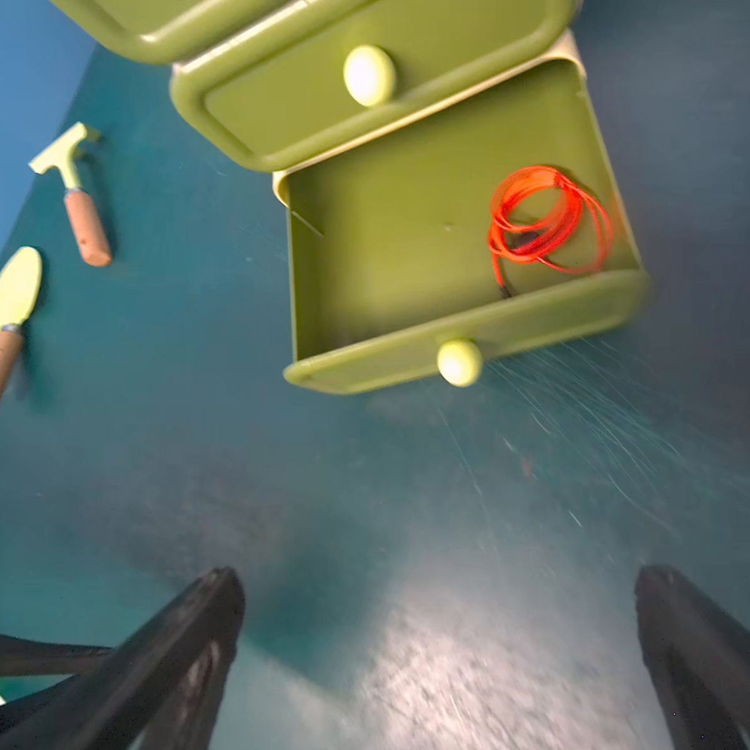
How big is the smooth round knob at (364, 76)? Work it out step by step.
True size ~ 2.4 cm
Opposite edges: (344, 81), (394, 69)
Apparent size = sqrt((394 - 344)**2 + (81 - 69)**2) = 51 px
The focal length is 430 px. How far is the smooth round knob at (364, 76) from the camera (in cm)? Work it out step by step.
Depth = focal length * true size / apparent size = 430 * 2.4 / 51 = 20.2 cm
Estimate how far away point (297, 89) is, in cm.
21.3
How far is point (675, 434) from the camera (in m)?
0.23
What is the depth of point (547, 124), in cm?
29.0
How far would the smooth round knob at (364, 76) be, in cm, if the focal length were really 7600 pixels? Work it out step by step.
Depth = focal length * true size / apparent size = 7600 * 2.4 / 51 = 357.6 cm
